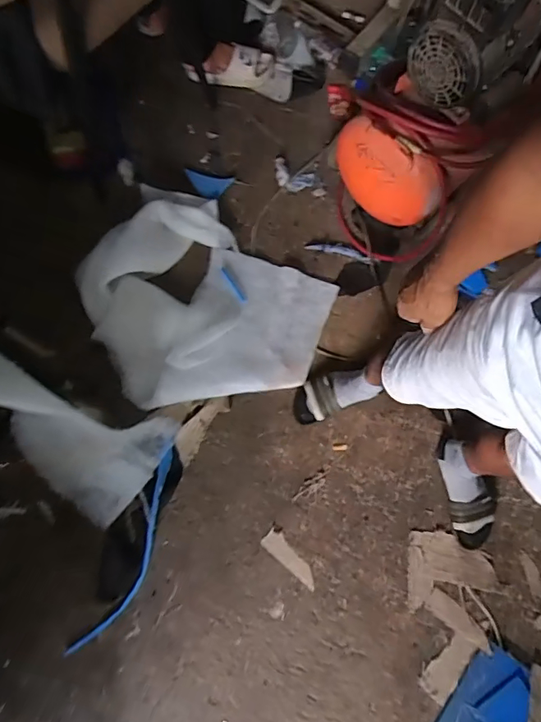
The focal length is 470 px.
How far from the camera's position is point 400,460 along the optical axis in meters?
1.185

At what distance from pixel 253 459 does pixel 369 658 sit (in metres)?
0.512

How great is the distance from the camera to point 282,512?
1154 millimetres

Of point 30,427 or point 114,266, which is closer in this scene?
point 30,427

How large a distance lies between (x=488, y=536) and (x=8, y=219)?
58.92 inches

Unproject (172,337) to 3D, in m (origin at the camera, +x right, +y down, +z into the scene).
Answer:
(-0.247, -0.061, 1.197)

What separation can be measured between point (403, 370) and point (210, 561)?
70.1cm

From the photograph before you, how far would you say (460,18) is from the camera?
0.799 m

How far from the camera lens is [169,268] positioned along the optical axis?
1233mm

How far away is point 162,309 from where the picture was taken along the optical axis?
3.962ft

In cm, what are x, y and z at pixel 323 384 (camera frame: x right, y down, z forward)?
(13.1, 5.8, 117.5)

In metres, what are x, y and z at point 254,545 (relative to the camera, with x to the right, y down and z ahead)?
(-0.037, 0.439, 1.137)

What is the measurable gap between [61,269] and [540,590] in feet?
4.979

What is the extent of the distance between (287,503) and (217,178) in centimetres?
89.3

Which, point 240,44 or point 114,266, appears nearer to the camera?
point 114,266

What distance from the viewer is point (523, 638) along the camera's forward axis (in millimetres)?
1092

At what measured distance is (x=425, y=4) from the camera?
1346 millimetres

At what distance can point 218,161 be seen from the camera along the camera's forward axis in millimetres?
1336

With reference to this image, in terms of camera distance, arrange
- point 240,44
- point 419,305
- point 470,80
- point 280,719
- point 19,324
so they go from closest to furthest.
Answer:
point 419,305, point 470,80, point 280,719, point 19,324, point 240,44

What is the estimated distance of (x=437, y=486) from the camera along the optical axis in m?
1.175

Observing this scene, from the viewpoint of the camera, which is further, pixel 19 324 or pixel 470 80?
pixel 19 324

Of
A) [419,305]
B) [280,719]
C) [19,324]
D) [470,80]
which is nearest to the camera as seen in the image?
[419,305]

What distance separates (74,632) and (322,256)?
1.088 m
